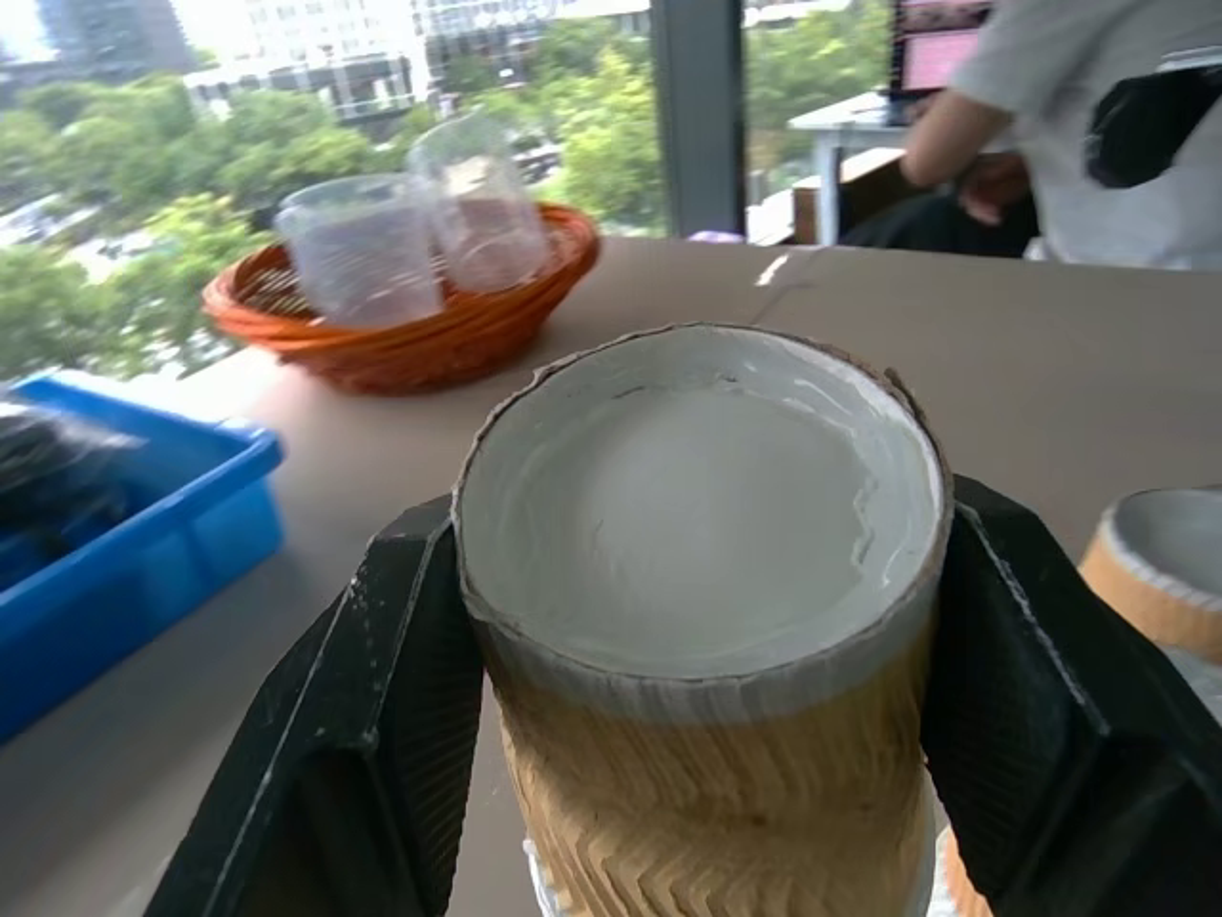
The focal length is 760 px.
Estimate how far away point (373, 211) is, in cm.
45.7
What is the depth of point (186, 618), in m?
0.346
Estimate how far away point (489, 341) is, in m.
0.490
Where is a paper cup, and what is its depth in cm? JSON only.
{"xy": [701, 520], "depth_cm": 8.3}
